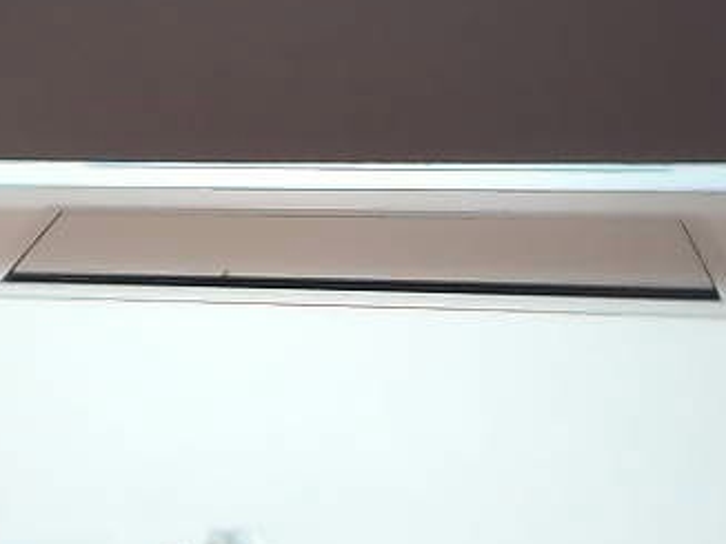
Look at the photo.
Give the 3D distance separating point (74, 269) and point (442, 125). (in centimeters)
Just about 23.3 centimeters.

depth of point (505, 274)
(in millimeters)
533 millimeters, roughly.

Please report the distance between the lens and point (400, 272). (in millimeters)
About 538 millimeters.

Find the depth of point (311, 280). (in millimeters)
It's 532 millimeters away.

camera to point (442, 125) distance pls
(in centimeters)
Approximately 60.9 centimeters.

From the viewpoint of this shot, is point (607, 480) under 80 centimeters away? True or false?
true

